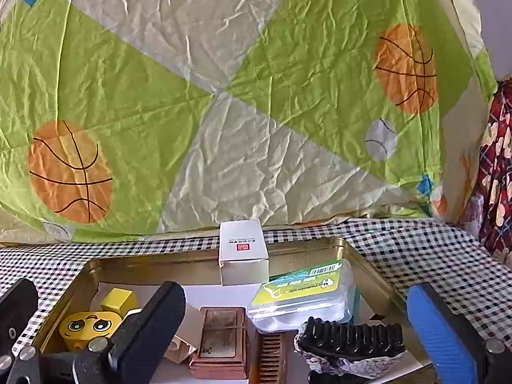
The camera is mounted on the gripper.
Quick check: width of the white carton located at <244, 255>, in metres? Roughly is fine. The white carton located at <244, 255>: about 0.04 metres.
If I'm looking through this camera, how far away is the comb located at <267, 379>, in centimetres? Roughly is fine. The camera is 17 centimetres from the comb located at <267, 379>.
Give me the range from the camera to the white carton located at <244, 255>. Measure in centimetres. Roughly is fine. Maybe 23 centimetres.
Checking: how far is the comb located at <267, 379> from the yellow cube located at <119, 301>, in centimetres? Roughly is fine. ~15 centimetres
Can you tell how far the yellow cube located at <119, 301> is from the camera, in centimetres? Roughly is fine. Maybe 22 centimetres.
